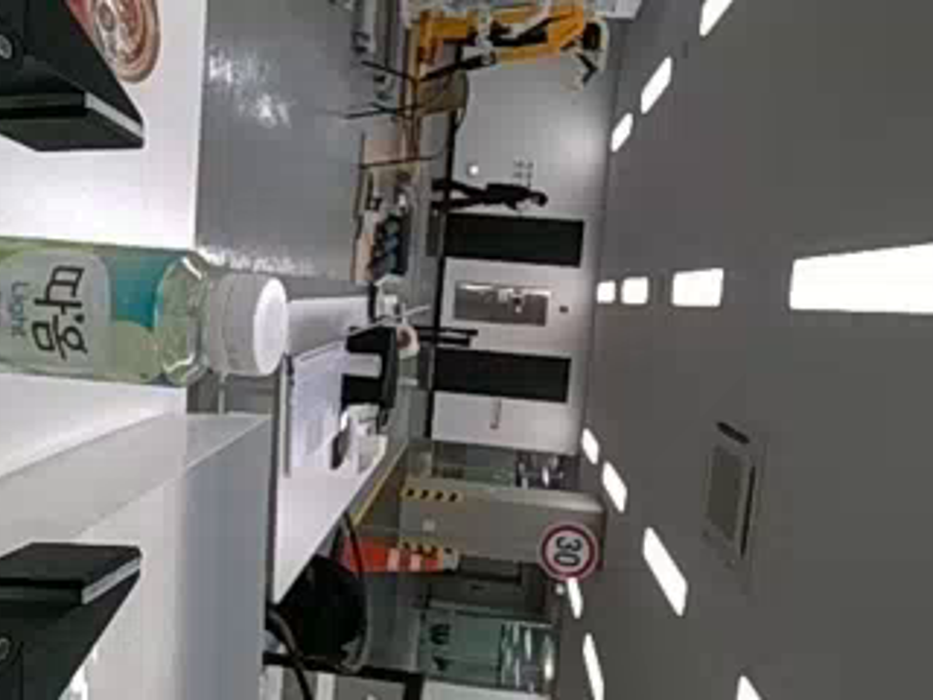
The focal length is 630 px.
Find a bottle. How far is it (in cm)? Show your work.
Position in the image: (30, 307)
Edges: (90, 377), (100, 246)
Size in pixels = sqrt((100 - 90)^2 + (377 - 246)^2) = 131 px
Actual size ≈ 4.7 cm
Depth = focal length * actual size / size in pixels = 630 * 4.7 / 131 = 22.6 cm
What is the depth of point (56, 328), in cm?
21.7
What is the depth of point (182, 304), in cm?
22.2
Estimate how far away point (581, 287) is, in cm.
821.0
